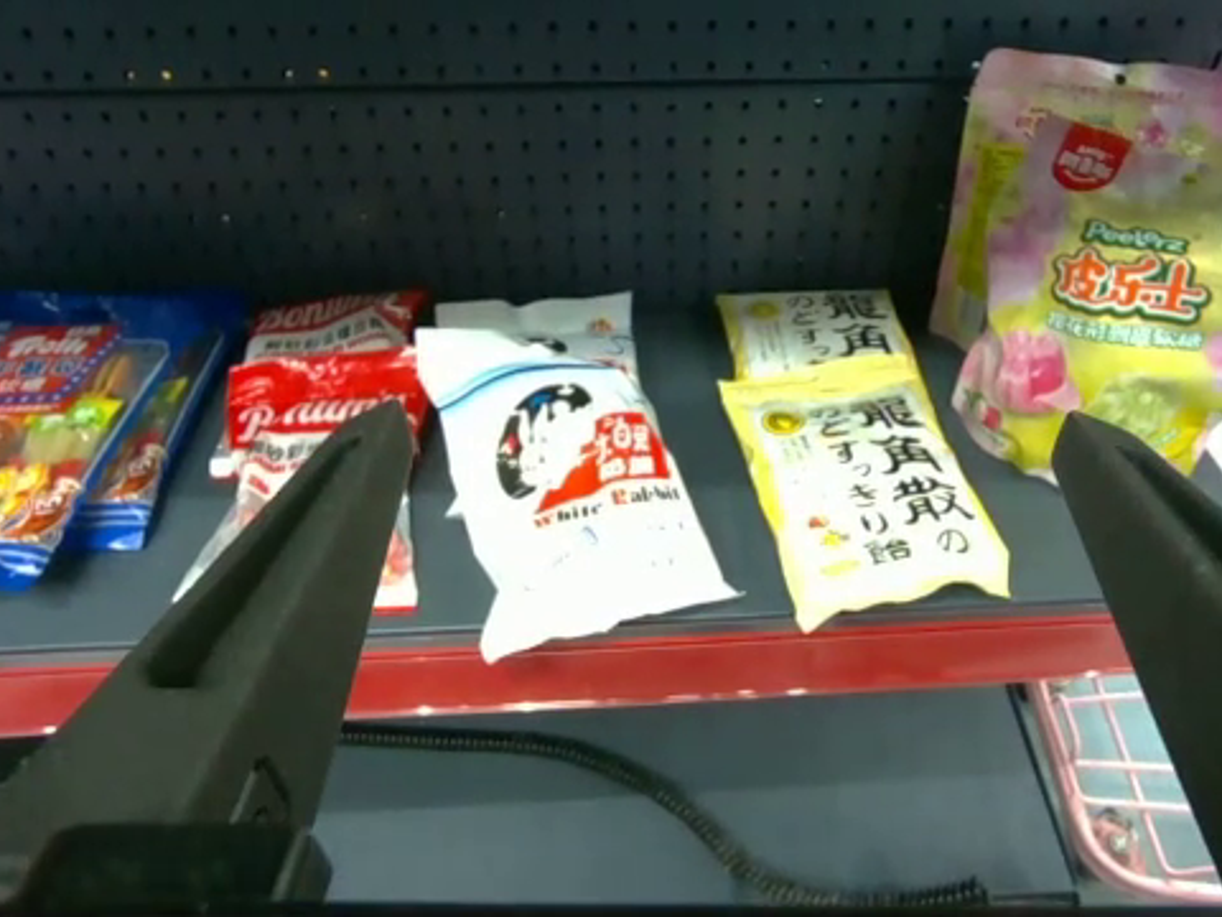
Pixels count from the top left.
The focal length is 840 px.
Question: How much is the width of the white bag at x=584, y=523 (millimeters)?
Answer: 100 millimetres.

